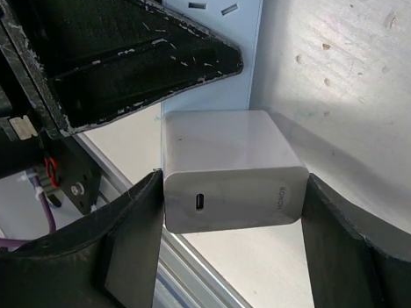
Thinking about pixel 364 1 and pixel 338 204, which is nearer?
pixel 338 204

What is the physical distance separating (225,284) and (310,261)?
156 mm

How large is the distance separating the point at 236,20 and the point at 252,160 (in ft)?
0.223

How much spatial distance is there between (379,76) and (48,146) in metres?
0.323

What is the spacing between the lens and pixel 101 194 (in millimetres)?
351

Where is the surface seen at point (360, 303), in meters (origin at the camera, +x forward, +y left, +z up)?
(0.071, -0.033, -0.032)

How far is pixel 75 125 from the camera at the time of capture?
146mm

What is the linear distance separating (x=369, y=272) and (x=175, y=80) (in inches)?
4.45

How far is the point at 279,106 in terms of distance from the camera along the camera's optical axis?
18.0cm

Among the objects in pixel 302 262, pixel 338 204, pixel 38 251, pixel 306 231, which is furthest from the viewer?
pixel 302 262

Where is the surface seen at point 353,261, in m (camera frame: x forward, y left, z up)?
(0.075, -0.033, -0.024)

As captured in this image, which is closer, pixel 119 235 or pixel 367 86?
pixel 119 235

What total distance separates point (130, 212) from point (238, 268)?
0.168 metres

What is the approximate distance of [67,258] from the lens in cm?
6.4

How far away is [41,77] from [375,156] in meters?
0.144

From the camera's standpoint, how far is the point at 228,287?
0.864 ft

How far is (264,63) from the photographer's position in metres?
0.176

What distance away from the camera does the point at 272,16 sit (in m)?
0.164

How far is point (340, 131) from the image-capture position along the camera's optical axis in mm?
161

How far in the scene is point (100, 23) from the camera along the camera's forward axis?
135 mm

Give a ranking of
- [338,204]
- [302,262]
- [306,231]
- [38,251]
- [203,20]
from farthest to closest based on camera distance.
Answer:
[302,262], [203,20], [306,231], [338,204], [38,251]

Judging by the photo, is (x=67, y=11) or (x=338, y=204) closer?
(x=338, y=204)

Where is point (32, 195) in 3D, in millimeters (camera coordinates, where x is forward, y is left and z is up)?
(484, 230, -55)
